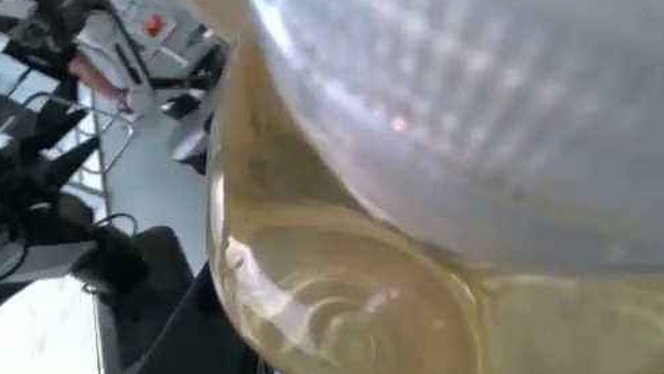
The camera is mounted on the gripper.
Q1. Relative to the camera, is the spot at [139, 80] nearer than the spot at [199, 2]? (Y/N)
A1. N

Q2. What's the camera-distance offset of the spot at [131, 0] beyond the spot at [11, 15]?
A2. about 1.84 m

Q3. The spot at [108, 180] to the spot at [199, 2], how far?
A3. about 2.27 m

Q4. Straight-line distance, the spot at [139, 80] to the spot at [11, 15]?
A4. about 0.49 m

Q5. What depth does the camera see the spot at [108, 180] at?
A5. about 2.71 m

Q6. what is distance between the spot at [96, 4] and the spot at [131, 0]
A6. about 1.80 m

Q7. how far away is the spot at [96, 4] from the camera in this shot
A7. about 1.66 m

